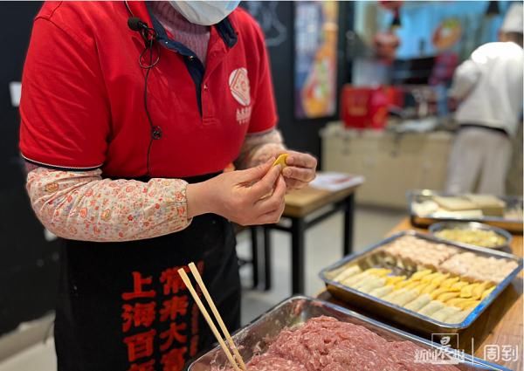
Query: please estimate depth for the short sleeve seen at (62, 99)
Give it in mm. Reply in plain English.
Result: From the viewpoint of this photo, the short sleeve seen at (62, 99) is 986 millimetres away.
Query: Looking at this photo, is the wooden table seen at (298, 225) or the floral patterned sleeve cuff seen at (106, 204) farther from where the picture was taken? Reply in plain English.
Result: Of the pair the wooden table seen at (298, 225) and the floral patterned sleeve cuff seen at (106, 204), the one farther out is the wooden table.
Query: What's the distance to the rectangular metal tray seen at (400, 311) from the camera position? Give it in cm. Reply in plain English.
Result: The rectangular metal tray seen at (400, 311) is at a depth of 114.3 centimetres.
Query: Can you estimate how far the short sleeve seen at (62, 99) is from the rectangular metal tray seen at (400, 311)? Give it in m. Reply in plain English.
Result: In the real scene, the rectangular metal tray seen at (400, 311) and the short sleeve seen at (62, 99) are separated by 0.703 metres, point to point.
